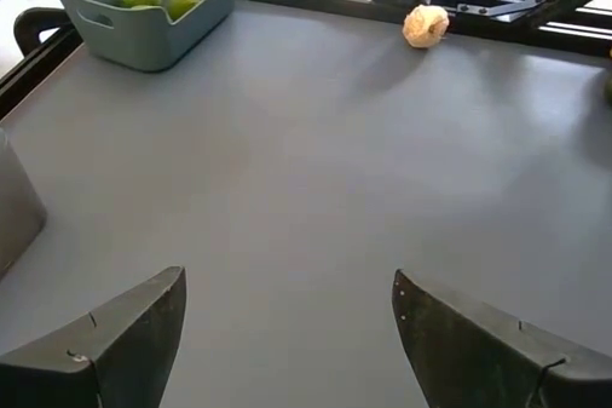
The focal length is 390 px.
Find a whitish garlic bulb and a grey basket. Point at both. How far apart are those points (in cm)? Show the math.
Whitish garlic bulb: pixel (425, 26), depth ~ 41.9 cm
Grey basket: pixel (132, 36), depth ~ 39.5 cm
Offset in the image plane ~ 30.9 cm
Depth offset = 41.9 - 39.5 = 2.4 cm
Total distance = sqrt(offset in the image plane**2 + depth offset**2) = sqrt(30.9**2 + 2.4**2) = 31.0 cm
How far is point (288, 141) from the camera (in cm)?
37.2
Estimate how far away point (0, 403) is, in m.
0.042
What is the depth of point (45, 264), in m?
0.306
